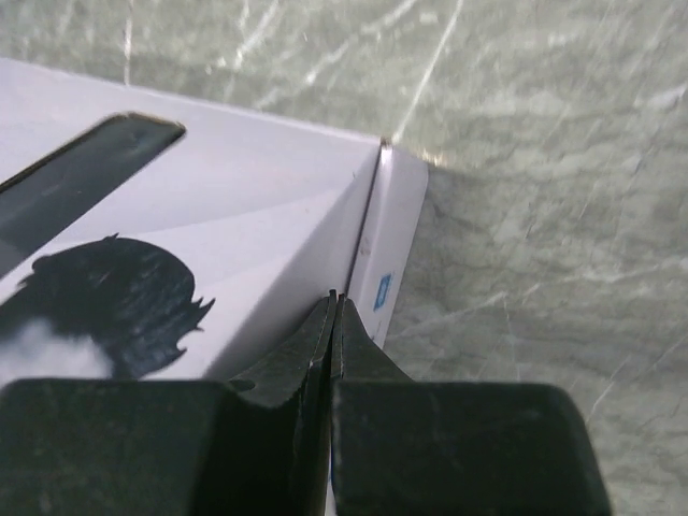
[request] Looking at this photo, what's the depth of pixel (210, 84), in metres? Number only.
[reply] 0.251
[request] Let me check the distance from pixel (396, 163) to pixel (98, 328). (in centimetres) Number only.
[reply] 10.8
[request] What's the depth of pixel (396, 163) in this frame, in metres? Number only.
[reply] 0.155
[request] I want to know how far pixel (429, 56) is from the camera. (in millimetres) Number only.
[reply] 199
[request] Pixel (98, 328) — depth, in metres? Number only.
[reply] 0.109
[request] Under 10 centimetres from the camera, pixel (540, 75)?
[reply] no
